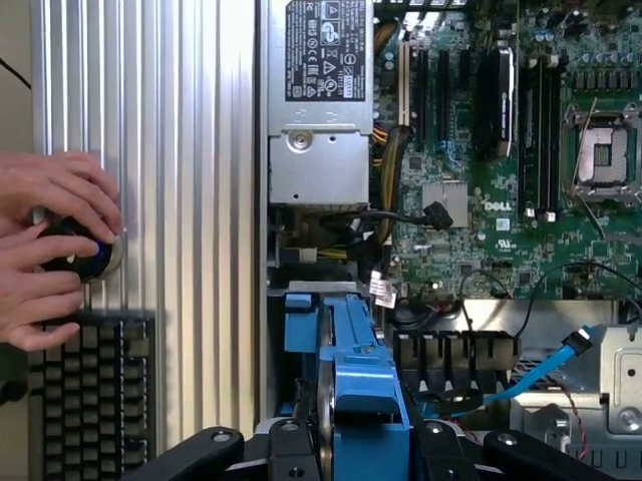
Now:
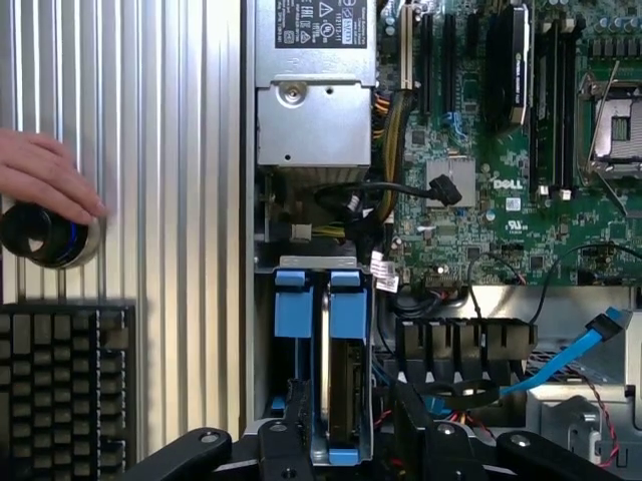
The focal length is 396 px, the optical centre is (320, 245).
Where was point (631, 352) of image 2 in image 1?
[605, 363]
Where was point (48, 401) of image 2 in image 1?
[77, 404]
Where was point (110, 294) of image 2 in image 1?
[132, 305]
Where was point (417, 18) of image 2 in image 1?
[414, 54]
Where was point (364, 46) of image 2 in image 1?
[363, 99]
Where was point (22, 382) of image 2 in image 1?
[54, 386]
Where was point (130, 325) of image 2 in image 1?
[151, 334]
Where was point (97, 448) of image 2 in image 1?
[121, 447]
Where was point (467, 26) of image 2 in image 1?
[460, 60]
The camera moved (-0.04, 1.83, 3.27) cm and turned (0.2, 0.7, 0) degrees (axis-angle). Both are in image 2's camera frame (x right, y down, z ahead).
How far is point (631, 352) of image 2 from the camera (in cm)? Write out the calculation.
Same point in image 1: (605, 363)
Lens distortion: small
With the camera's turn undone = (605, 363) rotated by (-0.2, -0.7, 0) degrees = (598, 363)
Disparity in x = 598 - 631 = -33 px
Pixels from centre = 598 - 320 = 278 px
Depth = (focal length × move right - pixels from centre × move ahead) / disparity = (396 × (-0.04) - 278 × 3.27) / (-33) = (-15.84 - 909.06) / (-33) = -924.9 / (-33) = 28.0 cm
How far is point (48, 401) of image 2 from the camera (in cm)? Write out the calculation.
Same point in image 1: (77, 404)
Lens distortion: small
With the camera's turn undone = (77, 404) rotated by (-0.2, -0.7, 0) degrees = (70, 407)
Disparity in x = 70 - 48 = 22 px
Pixels from centre = 70 - 320 = -250 px
Depth = (focal length × move right - pixels from centre × move ahead) / disparity = (396 × (-0.04) - (-250) × 3.27) / 22 = (-15.84 - (-817.5)) / 22 = 801.66 / 22 = 36.4 cm
